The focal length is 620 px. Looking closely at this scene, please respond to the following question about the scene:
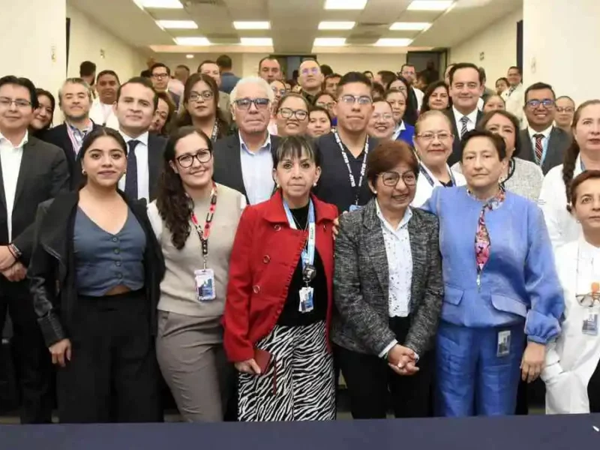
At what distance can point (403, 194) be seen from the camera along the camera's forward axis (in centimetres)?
241

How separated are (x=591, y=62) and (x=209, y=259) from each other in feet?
20.0

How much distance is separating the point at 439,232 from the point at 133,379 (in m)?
1.39

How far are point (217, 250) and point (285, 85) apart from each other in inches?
164

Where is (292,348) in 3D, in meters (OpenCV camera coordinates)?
(-0.03, 0.49, 2.45)

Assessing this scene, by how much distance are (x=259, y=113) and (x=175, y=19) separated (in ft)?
35.9

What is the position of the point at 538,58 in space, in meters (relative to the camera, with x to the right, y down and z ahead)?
(2.88, -2.01, 7.50)

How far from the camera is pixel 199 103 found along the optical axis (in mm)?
3723

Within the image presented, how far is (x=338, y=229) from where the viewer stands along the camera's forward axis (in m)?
2.49

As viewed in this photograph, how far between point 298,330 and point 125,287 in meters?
0.72

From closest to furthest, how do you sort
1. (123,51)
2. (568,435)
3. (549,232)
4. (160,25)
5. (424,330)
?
1. (568,435)
2. (424,330)
3. (549,232)
4. (160,25)
5. (123,51)

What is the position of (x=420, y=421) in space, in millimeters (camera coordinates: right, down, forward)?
(291, 476, 1501)

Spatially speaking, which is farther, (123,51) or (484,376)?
(123,51)

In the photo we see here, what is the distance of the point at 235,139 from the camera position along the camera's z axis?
3217 mm

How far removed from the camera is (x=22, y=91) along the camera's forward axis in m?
3.27

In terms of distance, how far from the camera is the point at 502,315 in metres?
2.45

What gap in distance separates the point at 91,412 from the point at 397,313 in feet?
4.21

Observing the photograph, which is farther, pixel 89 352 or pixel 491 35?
pixel 491 35

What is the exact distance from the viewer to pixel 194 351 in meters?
2.52

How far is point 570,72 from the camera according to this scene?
7.12 m

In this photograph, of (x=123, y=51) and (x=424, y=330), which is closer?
(x=424, y=330)

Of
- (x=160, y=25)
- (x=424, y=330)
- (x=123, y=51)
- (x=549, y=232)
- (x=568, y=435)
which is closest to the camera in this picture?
(x=568, y=435)

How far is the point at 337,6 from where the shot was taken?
1152cm
